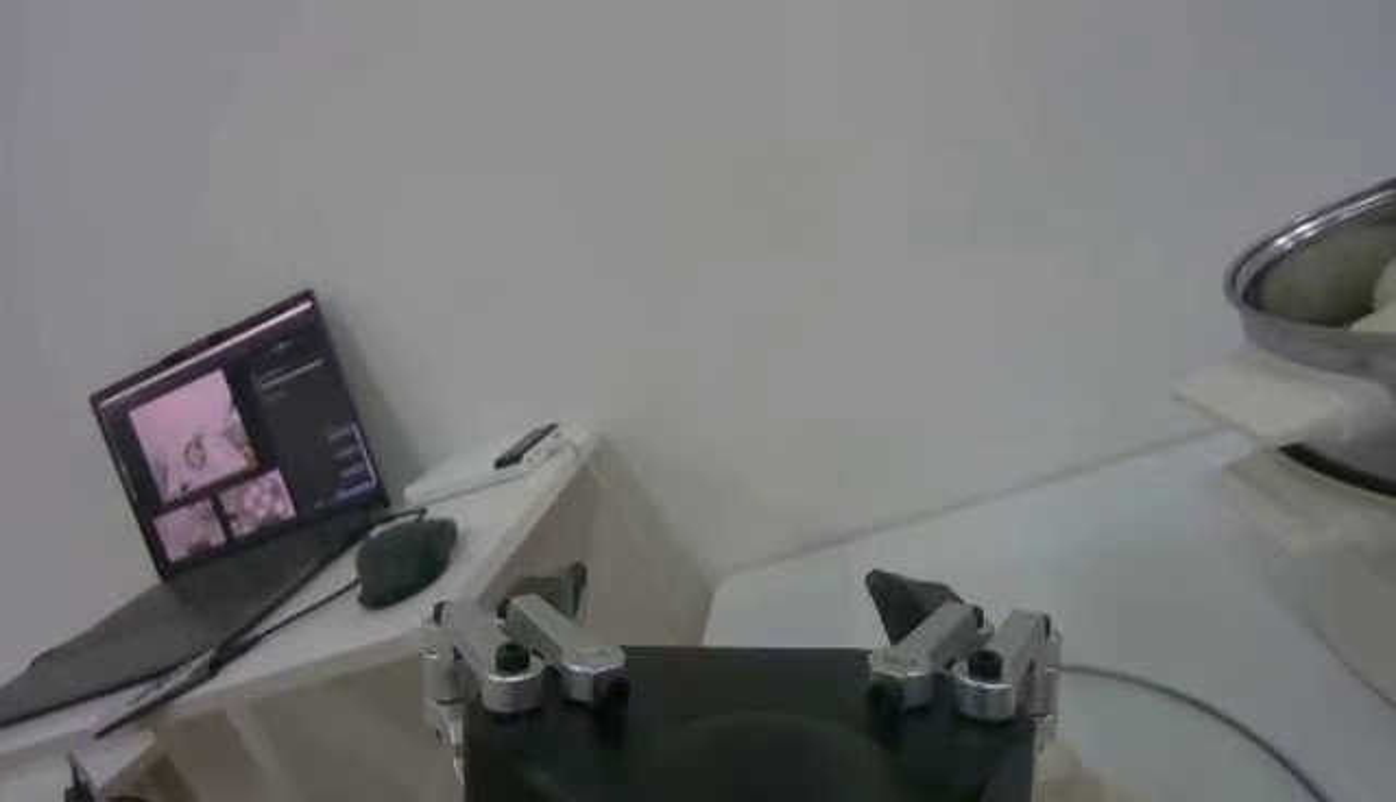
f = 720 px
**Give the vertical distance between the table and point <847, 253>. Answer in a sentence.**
It's 0.267 metres up.

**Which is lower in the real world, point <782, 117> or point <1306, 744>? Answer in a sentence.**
It's point <1306, 744>.

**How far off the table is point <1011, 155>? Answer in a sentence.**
It's 0.291 metres up.

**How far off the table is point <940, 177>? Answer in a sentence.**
Its height is 0.298 metres.

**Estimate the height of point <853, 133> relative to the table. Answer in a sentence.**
Its height is 0.362 metres.

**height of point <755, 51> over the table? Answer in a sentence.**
Its height is 0.460 metres.

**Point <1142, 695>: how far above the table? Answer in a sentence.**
It's 0.000 metres up.

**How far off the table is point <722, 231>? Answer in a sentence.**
It's 0.331 metres up.

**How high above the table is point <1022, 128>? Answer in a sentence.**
It's 0.308 metres up.

